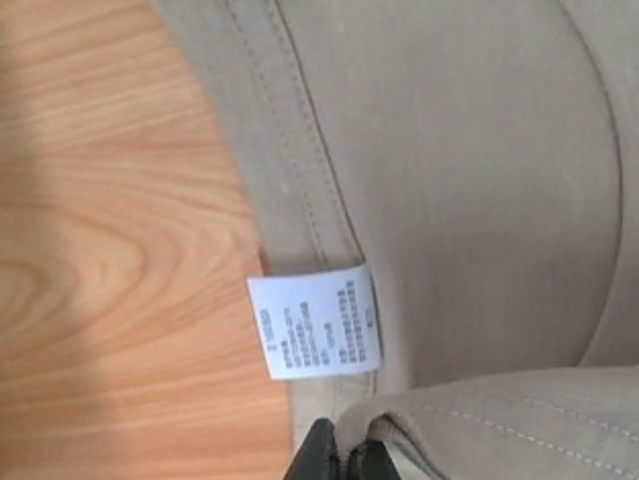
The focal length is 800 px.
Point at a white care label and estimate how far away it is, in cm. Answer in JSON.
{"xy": [317, 321], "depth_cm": 20.9}
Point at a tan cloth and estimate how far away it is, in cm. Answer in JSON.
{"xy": [629, 101], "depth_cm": 16.9}
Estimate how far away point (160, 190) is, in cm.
19.9
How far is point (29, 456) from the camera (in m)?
0.26
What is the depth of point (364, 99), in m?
0.18
